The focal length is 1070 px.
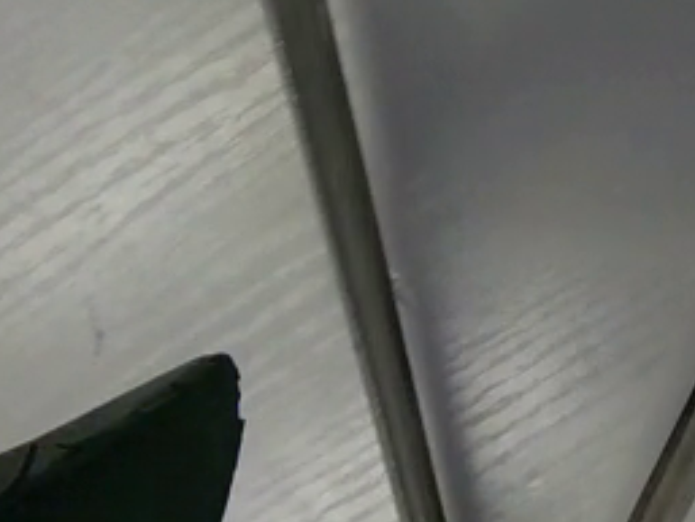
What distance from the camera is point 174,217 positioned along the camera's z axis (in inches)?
7.14

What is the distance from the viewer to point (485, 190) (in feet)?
0.553

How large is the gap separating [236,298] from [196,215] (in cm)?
1.6

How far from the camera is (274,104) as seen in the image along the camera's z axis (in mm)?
170

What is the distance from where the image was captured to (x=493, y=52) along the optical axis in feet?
0.525

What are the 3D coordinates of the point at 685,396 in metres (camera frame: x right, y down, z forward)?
(0.057, 0.023, 0.175)

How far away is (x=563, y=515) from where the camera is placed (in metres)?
0.188

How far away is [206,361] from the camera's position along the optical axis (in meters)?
0.150

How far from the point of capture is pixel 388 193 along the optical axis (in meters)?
0.172

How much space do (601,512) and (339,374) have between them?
53 millimetres

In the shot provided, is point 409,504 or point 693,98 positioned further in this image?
point 409,504

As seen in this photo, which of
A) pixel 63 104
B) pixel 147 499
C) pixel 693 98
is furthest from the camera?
pixel 63 104

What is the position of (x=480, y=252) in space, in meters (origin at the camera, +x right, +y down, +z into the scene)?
(0.022, -0.001, 0.173)

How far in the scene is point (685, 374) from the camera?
0.173 meters

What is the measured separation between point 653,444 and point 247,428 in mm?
71

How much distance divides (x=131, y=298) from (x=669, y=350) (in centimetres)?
9.1

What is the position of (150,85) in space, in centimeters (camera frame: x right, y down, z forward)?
(-3.0, -2.7, 17.3)

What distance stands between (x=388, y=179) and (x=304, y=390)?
42 mm

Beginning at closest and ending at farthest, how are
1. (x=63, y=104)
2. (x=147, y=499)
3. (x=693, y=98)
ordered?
(x=147, y=499)
(x=693, y=98)
(x=63, y=104)

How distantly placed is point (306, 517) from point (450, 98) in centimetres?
8.3

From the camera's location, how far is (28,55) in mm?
176

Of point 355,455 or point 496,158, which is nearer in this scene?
point 496,158

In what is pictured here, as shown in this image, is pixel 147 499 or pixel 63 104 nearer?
pixel 147 499
